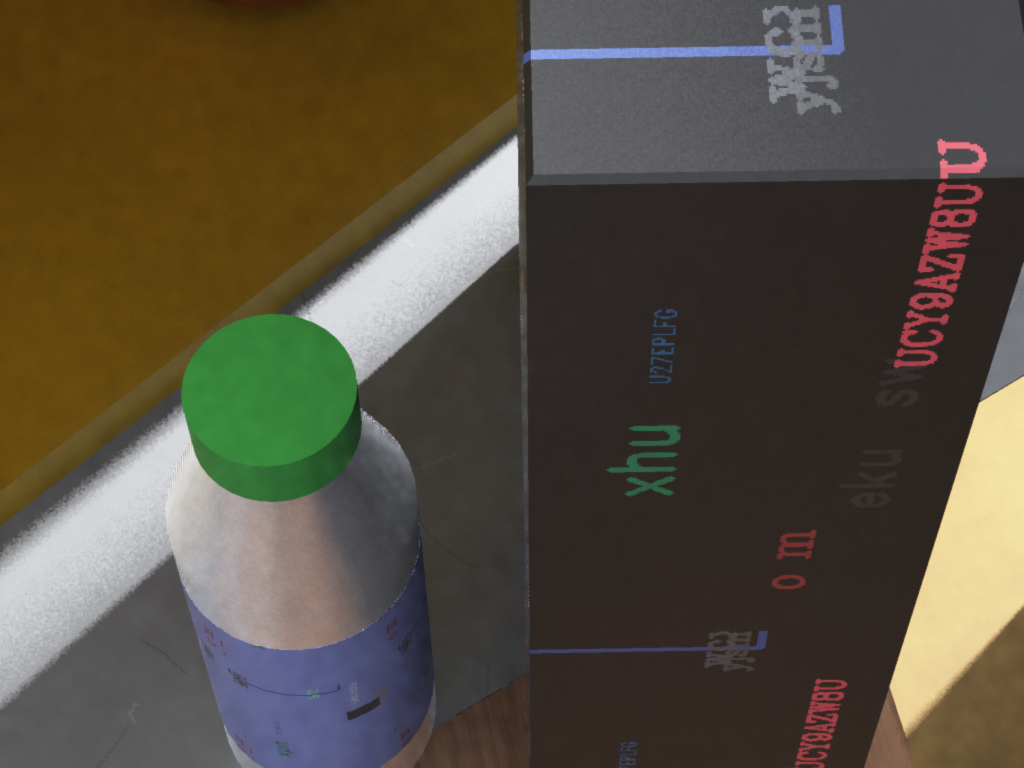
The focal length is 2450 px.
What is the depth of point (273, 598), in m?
0.44
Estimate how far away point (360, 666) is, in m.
0.47
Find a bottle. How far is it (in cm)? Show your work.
Position in the image: (301, 554)
Endpoints: (174, 556), (420, 533)
Apparent span = √((420 - 174)² + (556 - 533)²) = 247 px
Physical span ≈ 4.5 cm
Depth = focal length × physical span / apparent span = 2450 × 4.5 / 247 = 44.6 cm
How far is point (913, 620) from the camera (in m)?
1.57
